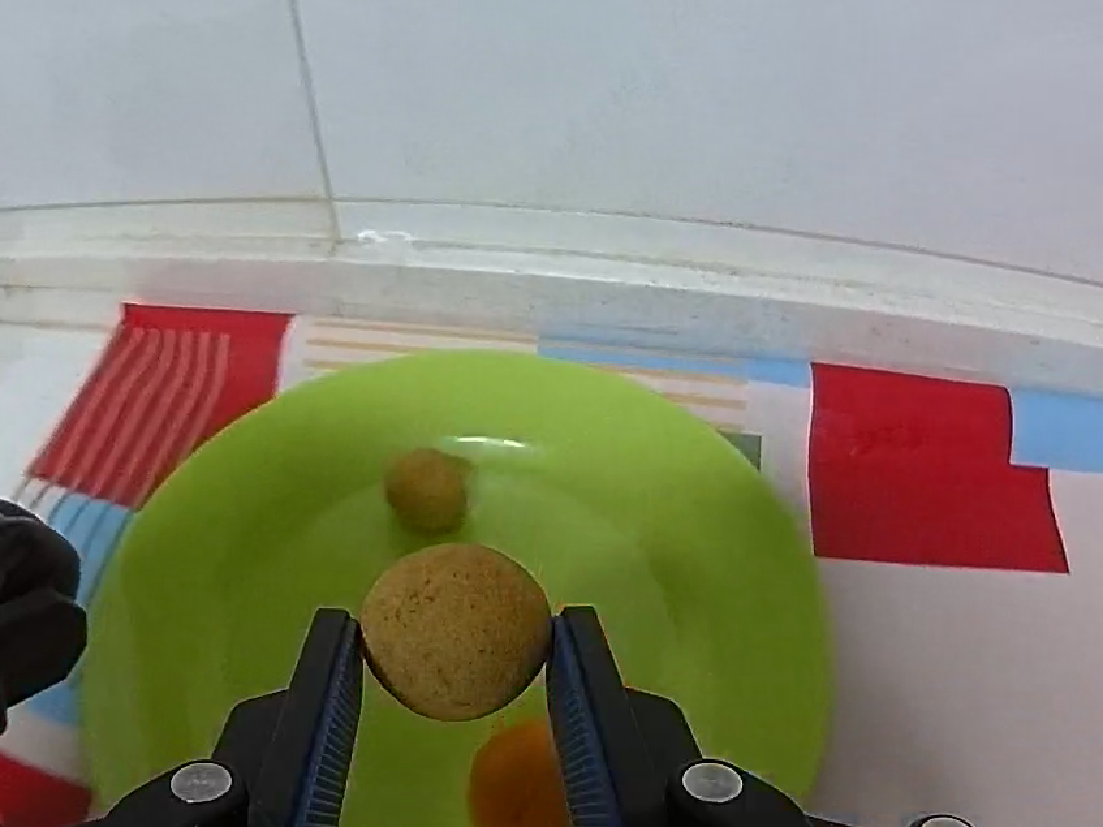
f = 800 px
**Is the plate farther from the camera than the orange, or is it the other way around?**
the plate

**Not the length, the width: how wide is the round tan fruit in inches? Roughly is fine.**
1 inch

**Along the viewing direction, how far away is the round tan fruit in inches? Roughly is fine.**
4 inches

